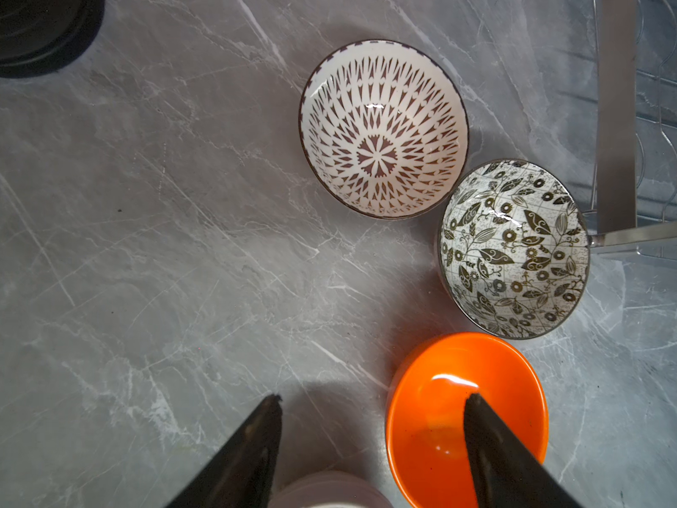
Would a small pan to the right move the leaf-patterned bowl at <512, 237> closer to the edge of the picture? no
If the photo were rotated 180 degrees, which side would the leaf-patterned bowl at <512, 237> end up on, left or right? left
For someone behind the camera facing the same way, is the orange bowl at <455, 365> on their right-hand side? yes
